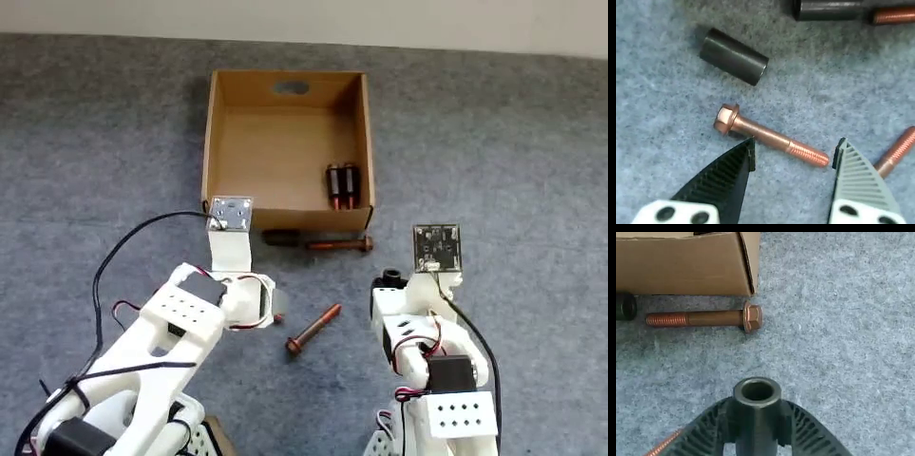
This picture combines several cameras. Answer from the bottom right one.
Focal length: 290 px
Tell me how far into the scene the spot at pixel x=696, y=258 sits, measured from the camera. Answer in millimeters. The depth is 158 mm.
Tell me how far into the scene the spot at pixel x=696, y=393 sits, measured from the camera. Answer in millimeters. The depth is 186 mm.
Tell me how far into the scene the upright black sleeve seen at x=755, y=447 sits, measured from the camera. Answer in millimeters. The depth is 115 mm.
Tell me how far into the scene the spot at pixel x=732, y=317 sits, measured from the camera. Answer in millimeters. The depth is 183 mm.
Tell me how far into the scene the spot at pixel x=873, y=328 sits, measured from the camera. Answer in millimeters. The depth is 182 mm.
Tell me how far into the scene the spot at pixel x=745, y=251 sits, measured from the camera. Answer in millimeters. The depth is 159 mm.
